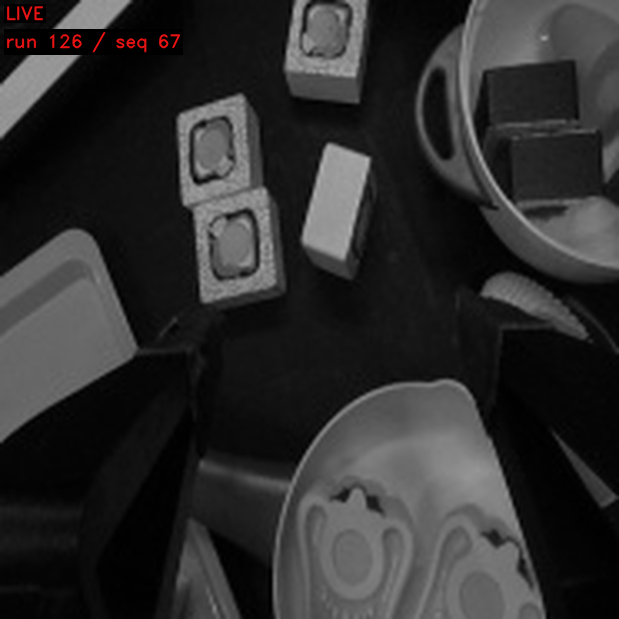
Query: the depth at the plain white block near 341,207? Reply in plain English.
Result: I'd estimate 0.219 meters.
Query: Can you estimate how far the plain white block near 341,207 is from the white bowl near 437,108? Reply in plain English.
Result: My estimate is 0.050 meters.
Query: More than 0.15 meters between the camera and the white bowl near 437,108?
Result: yes
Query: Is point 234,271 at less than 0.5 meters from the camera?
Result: yes
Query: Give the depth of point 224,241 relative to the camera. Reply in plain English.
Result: 0.243 meters.
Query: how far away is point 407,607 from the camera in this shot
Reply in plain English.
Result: Maybe 0.215 meters.
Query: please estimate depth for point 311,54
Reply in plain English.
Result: I'd estimate 0.245 meters.
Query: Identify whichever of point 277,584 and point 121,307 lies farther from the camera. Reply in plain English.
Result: Point 121,307.
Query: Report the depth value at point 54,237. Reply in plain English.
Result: Around 0.274 meters.
